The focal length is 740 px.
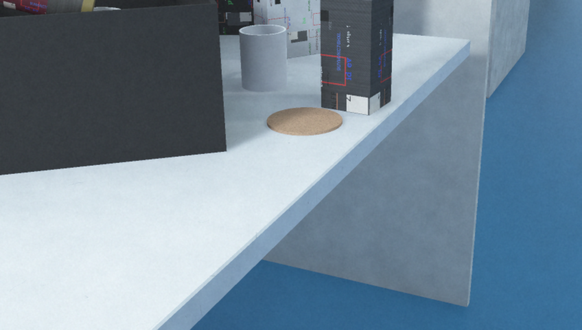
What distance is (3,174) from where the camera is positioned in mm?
815

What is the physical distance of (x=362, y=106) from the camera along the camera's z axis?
965 millimetres

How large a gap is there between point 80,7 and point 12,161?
0.851ft

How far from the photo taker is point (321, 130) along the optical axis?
2.969ft

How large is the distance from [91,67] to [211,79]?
0.424 feet

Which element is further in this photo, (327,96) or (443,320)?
(443,320)

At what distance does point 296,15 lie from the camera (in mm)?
1216

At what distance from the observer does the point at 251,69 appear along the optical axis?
106.2cm

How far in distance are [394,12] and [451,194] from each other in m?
0.40

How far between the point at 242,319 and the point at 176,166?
2.877ft

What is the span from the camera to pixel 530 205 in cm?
211.2

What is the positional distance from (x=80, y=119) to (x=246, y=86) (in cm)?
32.1

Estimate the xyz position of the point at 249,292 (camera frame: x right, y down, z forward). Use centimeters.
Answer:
(-9.7, 29.7, 173.2)

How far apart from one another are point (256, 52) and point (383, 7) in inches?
7.99

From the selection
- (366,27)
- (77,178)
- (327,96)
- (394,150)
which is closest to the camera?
(77,178)

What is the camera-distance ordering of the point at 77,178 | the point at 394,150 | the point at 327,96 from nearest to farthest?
the point at 77,178
the point at 327,96
the point at 394,150

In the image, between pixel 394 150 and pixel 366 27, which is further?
pixel 394 150

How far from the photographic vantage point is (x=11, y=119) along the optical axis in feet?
2.60

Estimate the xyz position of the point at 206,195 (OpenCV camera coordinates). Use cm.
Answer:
(-8.5, 3.1, 75.3)

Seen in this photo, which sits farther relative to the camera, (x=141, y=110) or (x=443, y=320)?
(x=443, y=320)

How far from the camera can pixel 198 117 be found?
83.9cm

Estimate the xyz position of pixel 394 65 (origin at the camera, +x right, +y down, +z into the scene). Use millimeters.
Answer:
(164, -157, 1181)

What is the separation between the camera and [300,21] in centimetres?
122.4
